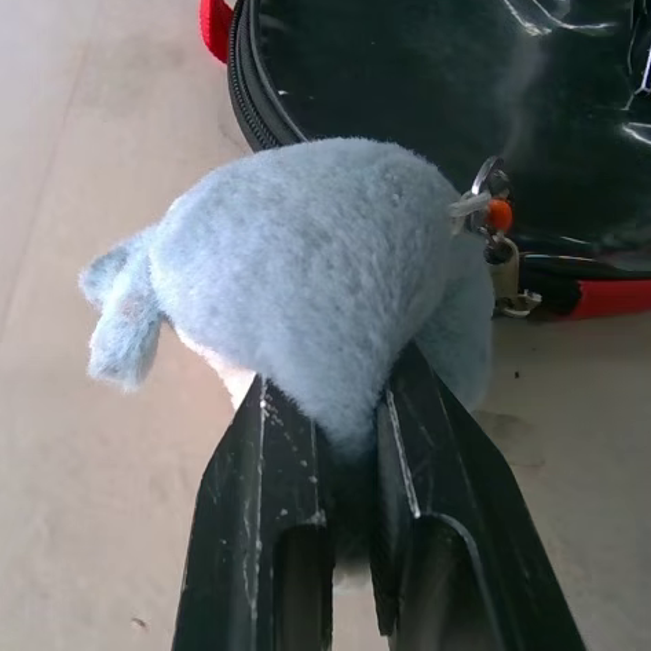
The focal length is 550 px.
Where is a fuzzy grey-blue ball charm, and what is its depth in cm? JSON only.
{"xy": [310, 274], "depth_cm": 7.0}
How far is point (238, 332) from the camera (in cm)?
7.1
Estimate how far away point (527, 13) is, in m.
0.173
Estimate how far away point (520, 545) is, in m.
0.057
